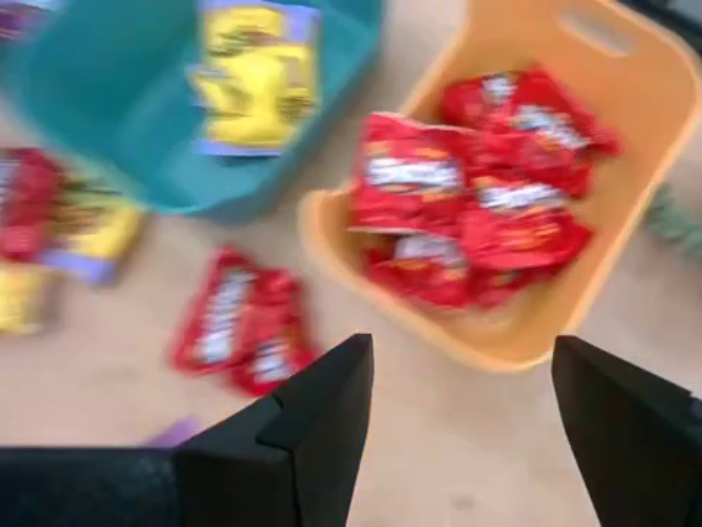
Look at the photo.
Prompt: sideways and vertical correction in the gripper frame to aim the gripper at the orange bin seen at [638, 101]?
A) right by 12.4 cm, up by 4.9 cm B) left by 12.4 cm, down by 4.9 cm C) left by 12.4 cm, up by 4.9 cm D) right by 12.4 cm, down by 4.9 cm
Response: A) right by 12.4 cm, up by 4.9 cm

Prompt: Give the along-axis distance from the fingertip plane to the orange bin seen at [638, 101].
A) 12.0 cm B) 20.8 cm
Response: B) 20.8 cm

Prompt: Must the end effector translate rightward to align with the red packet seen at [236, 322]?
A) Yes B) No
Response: B) No

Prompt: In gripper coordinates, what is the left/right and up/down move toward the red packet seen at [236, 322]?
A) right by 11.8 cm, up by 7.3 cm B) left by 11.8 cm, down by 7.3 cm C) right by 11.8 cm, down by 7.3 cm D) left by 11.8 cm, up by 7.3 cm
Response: B) left by 11.8 cm, down by 7.3 cm

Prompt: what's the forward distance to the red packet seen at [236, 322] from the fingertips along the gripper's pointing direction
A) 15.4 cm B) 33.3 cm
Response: A) 15.4 cm

